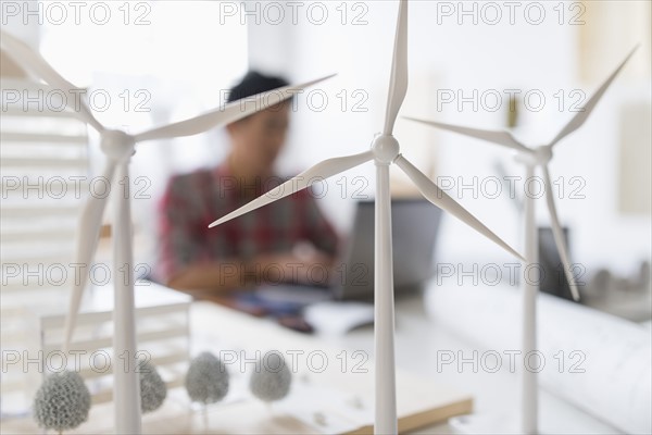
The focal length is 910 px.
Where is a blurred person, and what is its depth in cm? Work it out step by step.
Location: (250, 233)
Endpoints: (217, 294), (280, 78)
Apparent span = √((280 - 217)² + (294 - 78)²) = 225 px
Physical span ≈ 64.0 cm
Distance from the camera = focal length × physical span / apparent span = 910 × 64.0 / 225 = 258.8 cm
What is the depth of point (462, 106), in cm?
239.3
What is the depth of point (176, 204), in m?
2.52
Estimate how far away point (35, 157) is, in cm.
140.7
